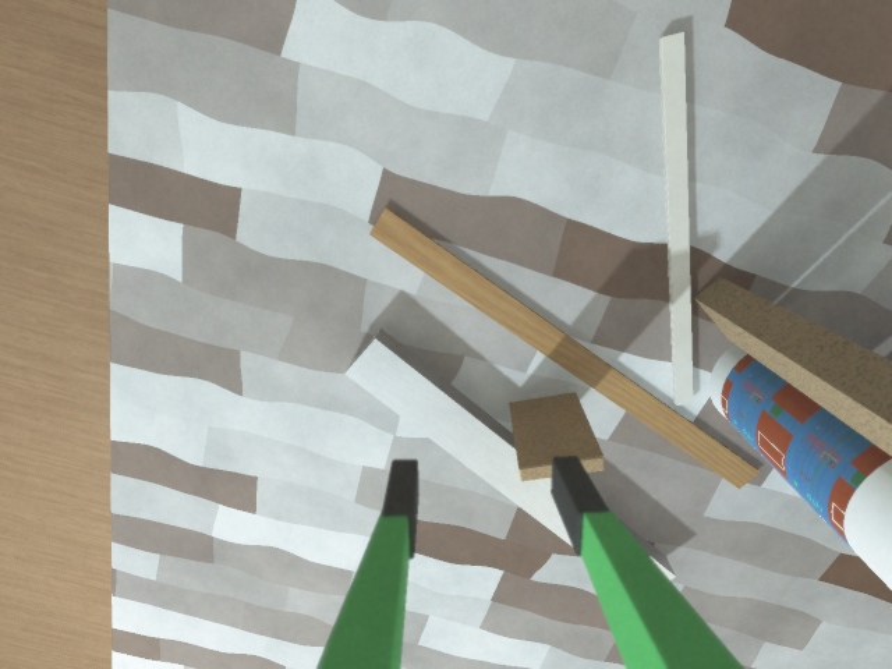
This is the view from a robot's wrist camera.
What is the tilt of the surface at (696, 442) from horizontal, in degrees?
0°

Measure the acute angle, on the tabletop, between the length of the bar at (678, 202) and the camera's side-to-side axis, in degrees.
78°

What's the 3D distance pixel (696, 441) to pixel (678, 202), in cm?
15 cm

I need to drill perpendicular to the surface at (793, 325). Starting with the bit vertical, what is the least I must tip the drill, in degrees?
90°

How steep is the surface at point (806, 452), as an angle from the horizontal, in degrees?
90°

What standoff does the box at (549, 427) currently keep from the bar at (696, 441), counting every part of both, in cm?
1 cm

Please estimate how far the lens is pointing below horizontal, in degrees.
69°

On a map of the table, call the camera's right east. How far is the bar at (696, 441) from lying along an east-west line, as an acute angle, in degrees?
35°

